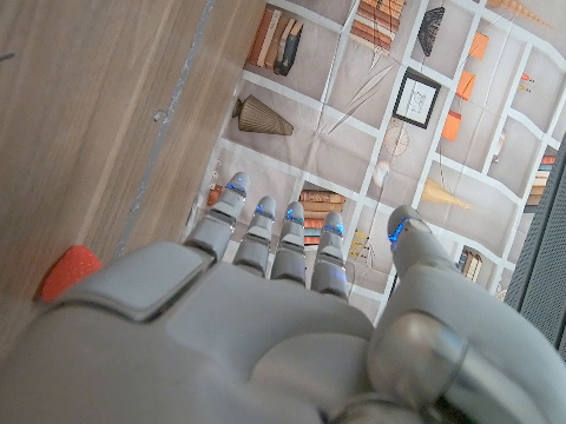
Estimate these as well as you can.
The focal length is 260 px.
I'd like to know which is nearer the camera: the point at column 561, row 171 or the point at column 230, row 150.
Answer:
the point at column 230, row 150
What is the distance between the camera and the point at column 420, row 22 (millimeters)?
Answer:
613 mm
From the camera, how far is the point at column 105, row 250 (millimeters)?
Answer:
293 mm
Could you work out the distance between the point at column 4, row 78 and the point at column 386, row 177 (millimeters)?
Answer:
621 mm
What's the z-distance of the point at column 4, row 78 from the camera (millimeters)?
Answer:
142 mm
Tell me the distance from the viewpoint to the point at column 386, row 177. (in millimeters)
Answer:
625 mm
